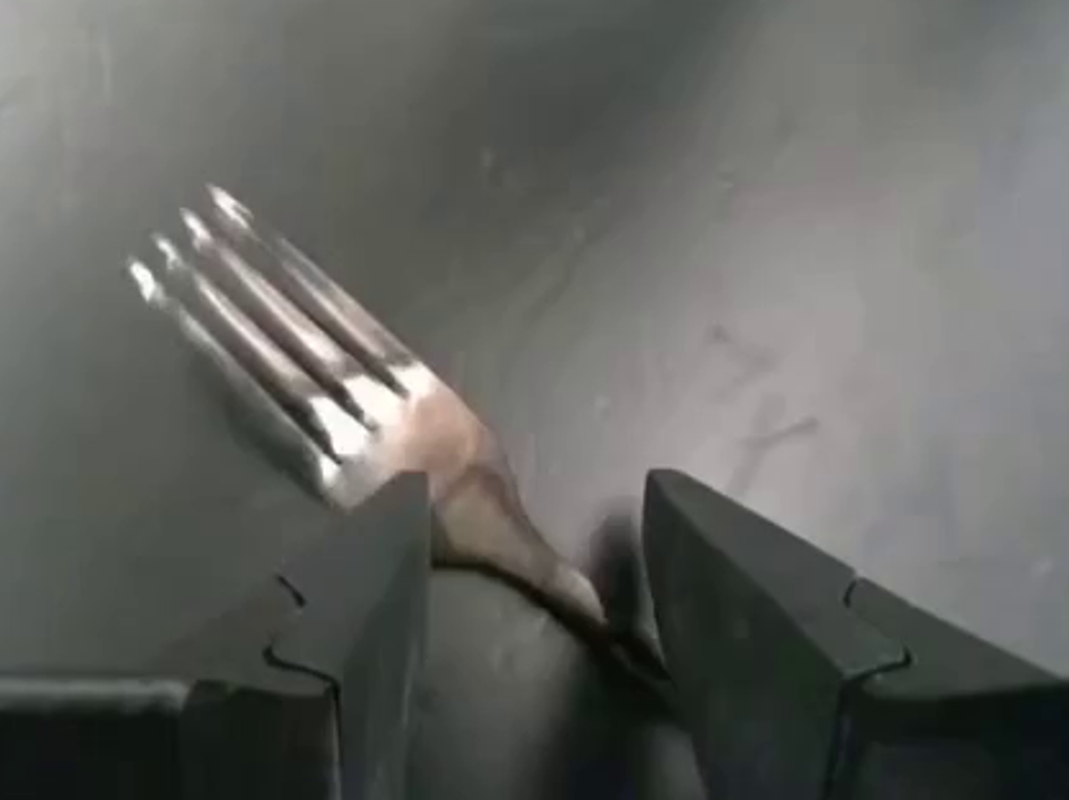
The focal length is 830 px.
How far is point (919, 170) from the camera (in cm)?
15.9
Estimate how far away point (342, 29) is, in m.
0.162
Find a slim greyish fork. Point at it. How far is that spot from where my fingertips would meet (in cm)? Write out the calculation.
Where the fingertips would meet: pixel (539, 504), depth ~ 10.9 cm
Slim greyish fork: pixel (370, 421), depth ~ 12.7 cm
Forward = object depth - fingertip depth = 12.7 - 10.9 = 1.8 cm
Right of the fingertips ~ -2.4 cm
Down from the fingertips ~ -1.0 cm
Straight-line distance = sqrt(forward**2 + right**2 + down**2) = sqrt(1.8**2 + (-2.4)**2 + (-1.0)**2) = 3.2 cm
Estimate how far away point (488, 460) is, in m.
0.126
